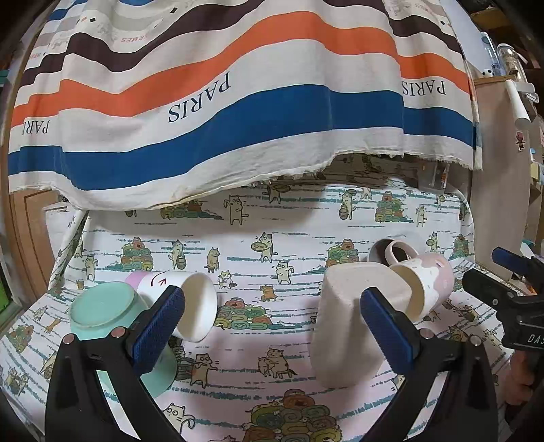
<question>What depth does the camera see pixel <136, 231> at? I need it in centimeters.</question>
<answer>33.0 cm</answer>
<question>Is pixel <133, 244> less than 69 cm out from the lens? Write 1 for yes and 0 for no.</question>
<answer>1</answer>
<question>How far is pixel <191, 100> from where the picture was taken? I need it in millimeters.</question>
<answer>268 mm</answer>
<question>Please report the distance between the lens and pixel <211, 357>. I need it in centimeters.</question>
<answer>18.2 cm</answer>
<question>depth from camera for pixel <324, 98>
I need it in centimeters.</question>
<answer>23.0 cm</answer>
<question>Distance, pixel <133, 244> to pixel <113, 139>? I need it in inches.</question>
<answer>7.6 in</answer>
